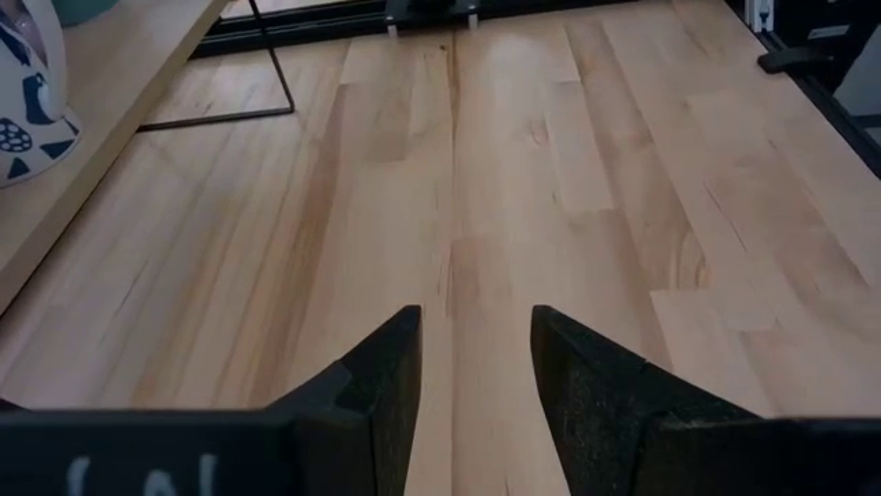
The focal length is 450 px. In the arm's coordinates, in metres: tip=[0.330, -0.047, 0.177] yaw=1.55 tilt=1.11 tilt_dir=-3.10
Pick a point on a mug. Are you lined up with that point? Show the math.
Mug: at (37, 121)
Spot straight below the gripper: below the picture
Gap right in the picture ≈ -0.223 m
Gap up in the picture ≈ 0.144 m
Picture right, in the arm's axes = (cos(yaw), sin(yaw)) = (cos(1.55), sin(1.55)) = (0.021, 1.000)
Picture up, in the arm's axes = (-sin(yaw), cos(yaw)) = (-1.000, 0.021)
Move = gap right × picture right + gap up × picture up = -0.223 × (0.021, 1.000) + 0.144 × (-1.000, 0.021) = (-0.149, -0.220) m
New position = tip + move = (0.330, -0.047) + (-0.149, -0.220) = (0.181, -0.267) m
Length of the move = √((-0.149)² + (-0.220)²) = 0.266 m
Lined up (within 0.02 m)? 0.266 ≥ 0.02, so no
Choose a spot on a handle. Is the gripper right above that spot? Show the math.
Handle: at (52, 91)
Spot straight below the gripper: below the picture
Gap right in the picture ≈ -0.220 m
Gap up in the picture ≈ 0.161 m
Picture right, in the arm's axes = (cos(yaw), sin(yaw)) = (cos(1.55), sin(1.55)) = (0.021, 1.000)
Picture up, in the arm's axes = (-sin(yaw), cos(yaw)) = (-1.000, 0.021)
Move = gap right × picture right + gap up × picture up = -0.220 × (0.021, 1.000) + 0.161 × (-1.000, 0.021) = (-0.166, -0.217) m
New position = tip + move = (0.330, -0.047) + (-0.166, -0.217) = (0.164, -0.264) m
Length of the move = √((-0.166)² + (-0.217)²) = 0.273 m
Lined up (within 0.02 m)? 0.273 ≥ 0.02, so no
